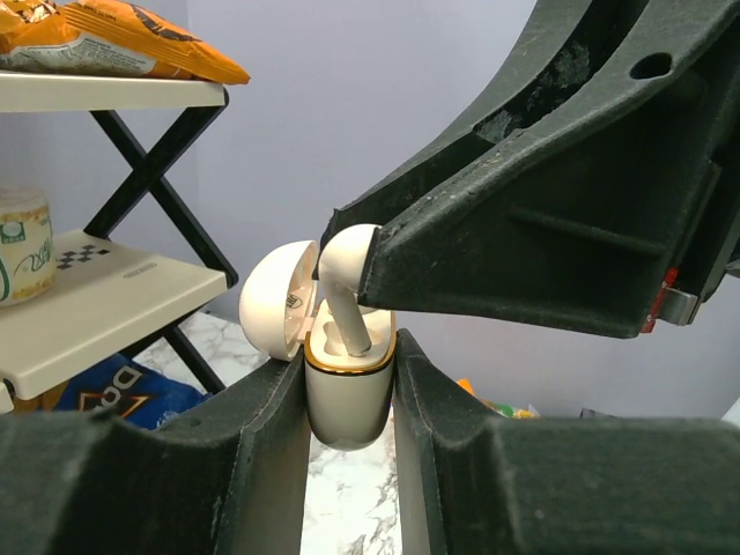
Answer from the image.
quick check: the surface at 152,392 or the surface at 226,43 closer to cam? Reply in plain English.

The closer one is the surface at 152,392.

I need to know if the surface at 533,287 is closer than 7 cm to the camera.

No.

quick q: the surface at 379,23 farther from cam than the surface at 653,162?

Yes.

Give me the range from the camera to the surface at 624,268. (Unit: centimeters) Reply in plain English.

Estimated at 11.8 cm.

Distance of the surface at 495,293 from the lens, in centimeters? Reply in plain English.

Estimated at 10.2 cm.

